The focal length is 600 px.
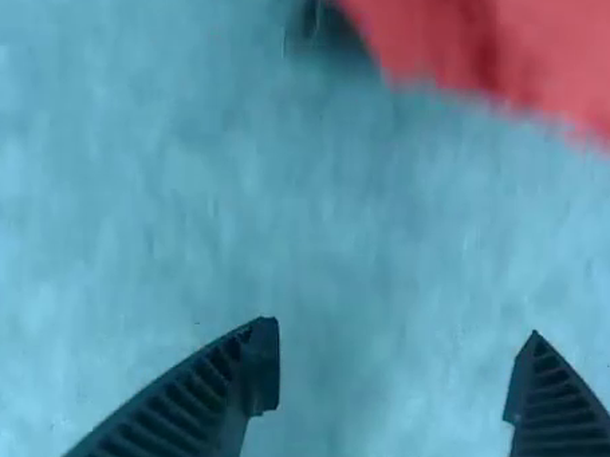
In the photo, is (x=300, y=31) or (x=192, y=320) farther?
(x=192, y=320)

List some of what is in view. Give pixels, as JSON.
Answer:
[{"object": "red shirt", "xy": [549, 11]}]

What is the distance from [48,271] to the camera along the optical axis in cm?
23.7

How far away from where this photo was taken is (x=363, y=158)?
22.3cm

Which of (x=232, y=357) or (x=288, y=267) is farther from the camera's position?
(x=288, y=267)

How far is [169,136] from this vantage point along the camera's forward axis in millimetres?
224

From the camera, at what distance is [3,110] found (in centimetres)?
22.4

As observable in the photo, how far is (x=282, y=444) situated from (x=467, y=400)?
7.8 cm

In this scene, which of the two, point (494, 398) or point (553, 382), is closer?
point (553, 382)

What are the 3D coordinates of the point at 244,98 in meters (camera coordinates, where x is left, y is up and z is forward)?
(0.022, 0.047, 0.220)

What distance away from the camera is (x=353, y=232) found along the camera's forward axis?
0.751ft

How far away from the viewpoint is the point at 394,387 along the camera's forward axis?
24.3 cm

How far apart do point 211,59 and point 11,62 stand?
7.1 cm

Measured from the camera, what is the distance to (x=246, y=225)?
23.0 centimetres

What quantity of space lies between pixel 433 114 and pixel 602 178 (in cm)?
6.7

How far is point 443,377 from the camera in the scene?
0.241 metres

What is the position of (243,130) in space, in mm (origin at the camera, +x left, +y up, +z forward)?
(23, 36, 222)

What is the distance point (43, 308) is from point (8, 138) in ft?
0.218
